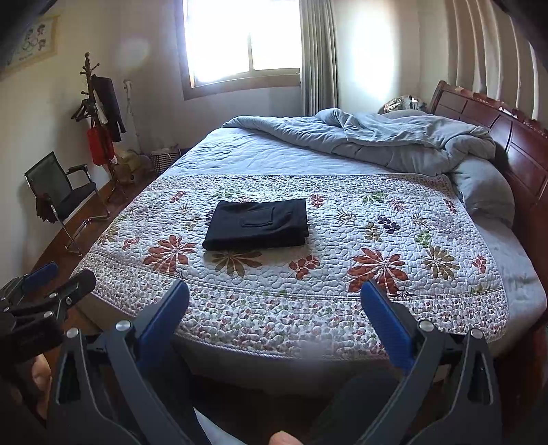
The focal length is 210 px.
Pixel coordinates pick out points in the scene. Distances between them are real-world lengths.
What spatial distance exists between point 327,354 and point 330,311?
3.93 inches

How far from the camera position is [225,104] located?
6.954 ft

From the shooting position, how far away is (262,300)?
46.1cm

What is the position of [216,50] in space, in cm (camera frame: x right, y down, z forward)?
(-68.5, -205.4, 175.7)

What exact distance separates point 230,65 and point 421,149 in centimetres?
222.5

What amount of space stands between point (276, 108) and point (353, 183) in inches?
67.68

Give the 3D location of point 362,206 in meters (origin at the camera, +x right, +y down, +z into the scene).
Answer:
(0.304, -0.063, 0.690)

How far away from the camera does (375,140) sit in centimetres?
94.2

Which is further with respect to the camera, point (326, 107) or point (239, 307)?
point (326, 107)

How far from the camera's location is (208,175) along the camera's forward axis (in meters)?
0.98

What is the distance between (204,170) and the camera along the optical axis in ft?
3.45

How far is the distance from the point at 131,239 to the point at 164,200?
0.824ft

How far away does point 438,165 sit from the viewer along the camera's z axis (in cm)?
76.3

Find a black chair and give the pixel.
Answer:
[65,195]

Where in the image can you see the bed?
(524,284)

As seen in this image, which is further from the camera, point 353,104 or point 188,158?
point 353,104

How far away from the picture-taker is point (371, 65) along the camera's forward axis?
1578mm

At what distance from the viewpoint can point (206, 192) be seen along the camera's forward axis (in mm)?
846

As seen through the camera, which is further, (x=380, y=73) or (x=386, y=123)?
(x=380, y=73)
